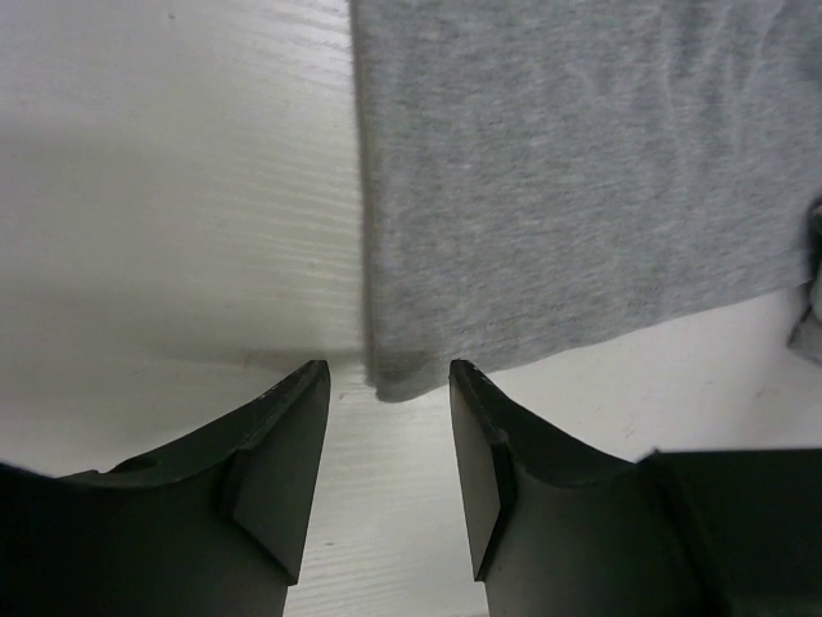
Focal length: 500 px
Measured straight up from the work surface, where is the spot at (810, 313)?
0 mm
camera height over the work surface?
137 mm
